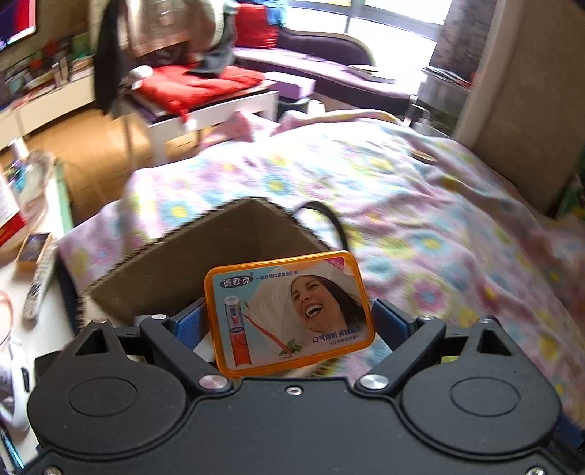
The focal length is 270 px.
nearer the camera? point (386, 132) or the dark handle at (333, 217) dark handle at (333, 217)
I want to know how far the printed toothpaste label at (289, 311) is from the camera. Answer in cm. 13.3
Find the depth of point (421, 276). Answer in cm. 36.0
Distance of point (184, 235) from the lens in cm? 25.8
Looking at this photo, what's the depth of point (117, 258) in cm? 33.8
